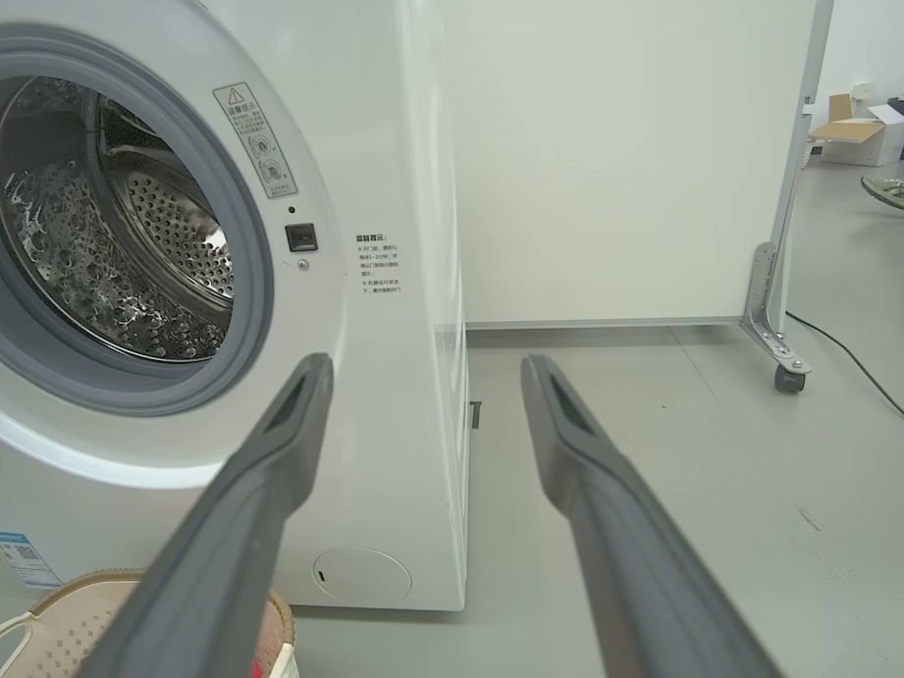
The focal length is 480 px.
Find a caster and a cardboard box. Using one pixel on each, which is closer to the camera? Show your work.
Caster: at (789, 382), depth ≈ 86.6 cm
Cardboard box: at (864, 139), depth ≈ 248.2 cm
Comparison: 86.6 < 248.2
Answer: caster
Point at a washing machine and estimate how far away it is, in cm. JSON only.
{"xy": [118, 161], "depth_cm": 69.9}
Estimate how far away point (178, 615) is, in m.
0.055
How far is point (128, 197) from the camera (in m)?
0.722
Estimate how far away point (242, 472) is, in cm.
7.8
